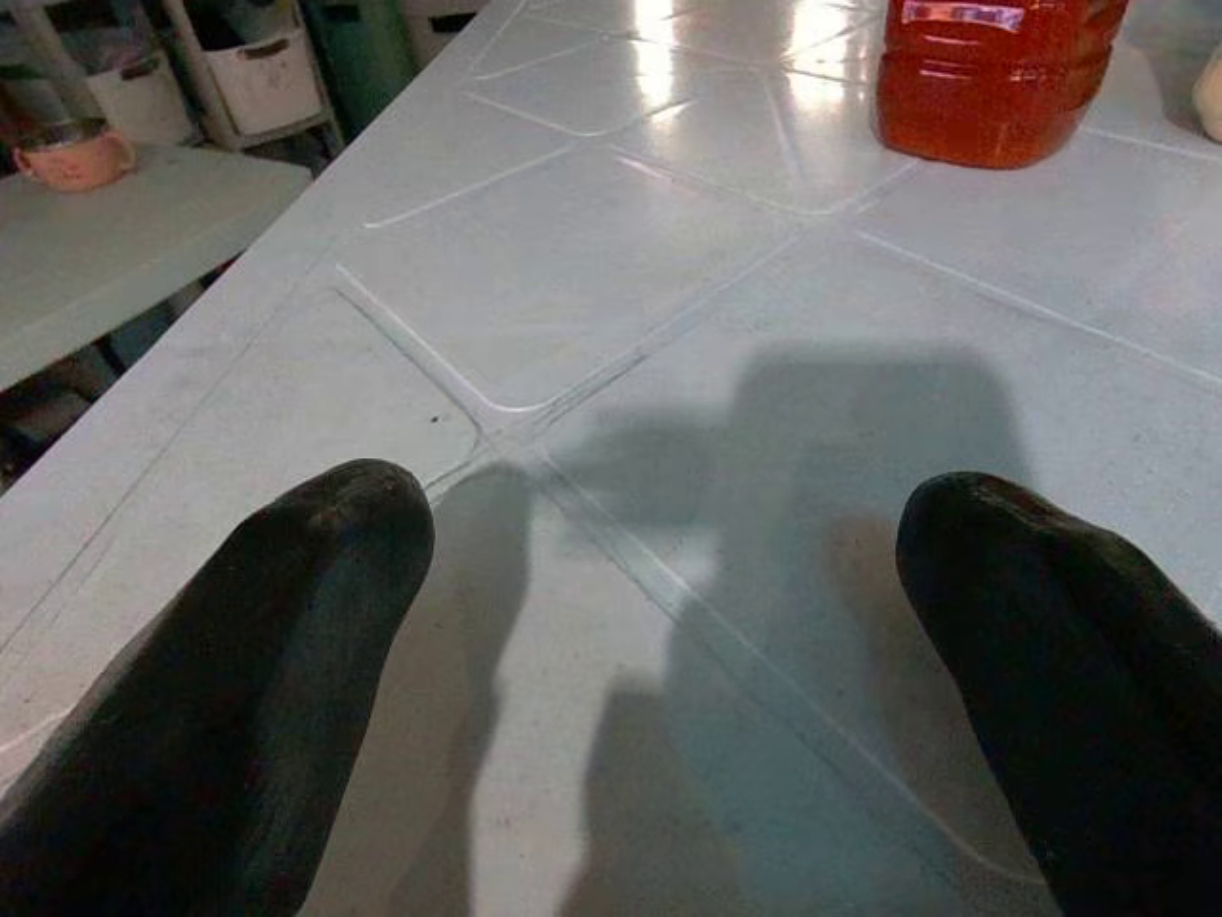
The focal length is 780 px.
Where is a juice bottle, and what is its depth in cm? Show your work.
Location: (991, 75)
Endpoints: (875, 85), (1100, 85)
Apparent span = 1100 - 875 = 225 px
Real span ≈ 5.8 cm
Depth = focal length · real span / apparent span = 780 · 5.8 / 225 = 20.1 cm
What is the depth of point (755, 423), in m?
0.148
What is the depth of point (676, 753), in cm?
10.0
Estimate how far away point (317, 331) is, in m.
0.190
